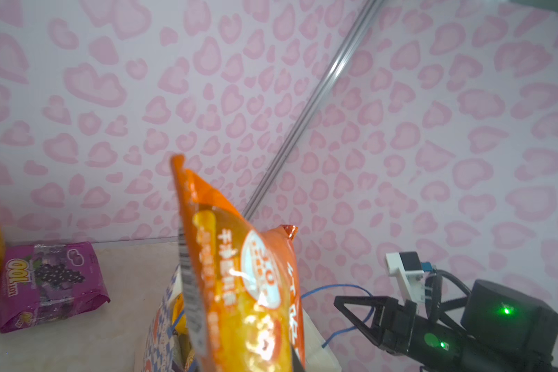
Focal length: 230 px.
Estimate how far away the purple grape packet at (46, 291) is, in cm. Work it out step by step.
Real size ≈ 14.6 cm
Edges: (35, 244), (53, 320)
Size in the image = √((53 − 35)² + (320 − 244)²) = 78 px
Distance = focal length × real size / size in the image = 230 × 14.6 / 78 = 43.1 cm
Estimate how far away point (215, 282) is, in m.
0.063
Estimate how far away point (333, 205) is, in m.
0.772
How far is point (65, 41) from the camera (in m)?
0.383
